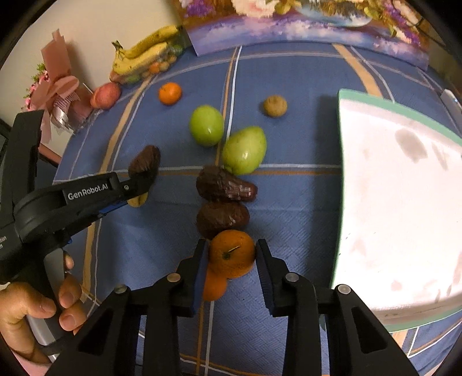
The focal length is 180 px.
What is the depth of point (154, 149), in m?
0.209
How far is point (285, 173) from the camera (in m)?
0.162
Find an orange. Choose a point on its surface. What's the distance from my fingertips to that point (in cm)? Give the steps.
Where the fingertips would meet: at (231, 247), depth: about 12.9 cm
Orange: at (231, 251), depth: about 11.4 cm
Forward = object depth - fingertip depth = 11.4 - 12.9 = -1.5 cm
Right of the fingertips: about 0.0 cm
Down from the fingertips: about -0.2 cm
Straight-line distance = sqrt(forward^2 + right^2 + down^2) = sqrt((-1.5)^2 + 0.0^2 + (-0.2)^2) = 1.5 cm
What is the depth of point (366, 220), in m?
0.123
